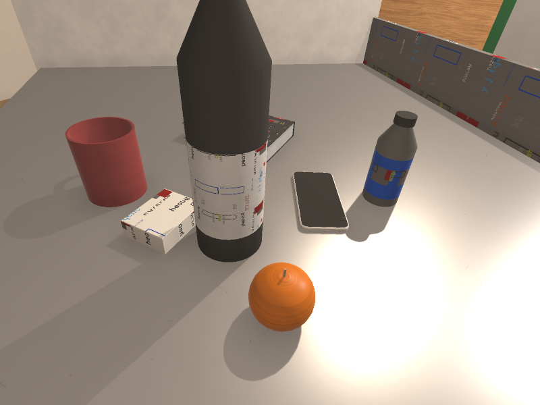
Depth of the mug @ 108,161 from the viewer? Give it in inches. 17.1 inches
The box @ 160,221 vs the phone @ 318,202: is the first one nearer the camera? Yep
Let me know the depth of the bottle @ 391,160. Give it in inches. 18.4 inches
Give the depth of the spot at pixel 116,343 relative to the camera. Give it in inches. 12.4 inches
How far into the scene is the spot at pixel 111,183, counting from the camera? Give it in inches. 17.9 inches
